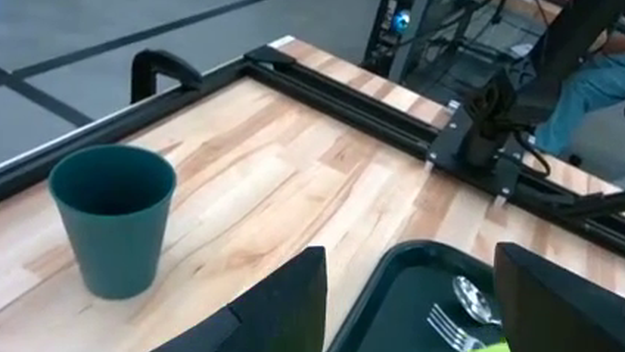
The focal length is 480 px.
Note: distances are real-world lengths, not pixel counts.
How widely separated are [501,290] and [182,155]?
1.679ft

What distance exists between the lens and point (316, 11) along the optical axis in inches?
136.54

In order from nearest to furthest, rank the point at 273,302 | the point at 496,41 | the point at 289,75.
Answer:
the point at 273,302
the point at 289,75
the point at 496,41

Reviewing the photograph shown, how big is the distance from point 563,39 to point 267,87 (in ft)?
1.36

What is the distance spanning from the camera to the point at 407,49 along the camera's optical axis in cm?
219.1

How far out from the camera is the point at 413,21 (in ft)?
6.67

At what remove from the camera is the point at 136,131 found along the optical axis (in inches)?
23.06

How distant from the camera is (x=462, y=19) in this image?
9.282 ft

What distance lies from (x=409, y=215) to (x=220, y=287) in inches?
9.69

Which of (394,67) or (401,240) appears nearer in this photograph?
(401,240)

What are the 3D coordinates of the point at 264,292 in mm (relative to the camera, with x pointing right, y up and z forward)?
(-8, -19, 81)

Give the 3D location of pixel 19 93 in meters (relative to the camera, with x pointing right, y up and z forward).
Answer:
(-1.134, 0.322, 1.996)

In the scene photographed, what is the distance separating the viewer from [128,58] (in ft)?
7.83

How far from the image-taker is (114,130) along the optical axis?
56.5cm

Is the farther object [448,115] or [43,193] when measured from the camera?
[448,115]

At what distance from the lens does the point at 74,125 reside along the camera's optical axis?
6.247ft

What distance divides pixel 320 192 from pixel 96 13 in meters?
2.54

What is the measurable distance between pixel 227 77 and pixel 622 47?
217.4cm

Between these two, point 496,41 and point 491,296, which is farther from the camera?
point 496,41

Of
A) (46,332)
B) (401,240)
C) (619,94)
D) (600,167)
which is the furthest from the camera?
(600,167)

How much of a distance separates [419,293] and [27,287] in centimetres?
34.2

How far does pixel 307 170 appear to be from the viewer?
0.60 metres

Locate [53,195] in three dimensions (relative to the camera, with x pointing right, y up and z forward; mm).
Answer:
(-173, -13, 341)
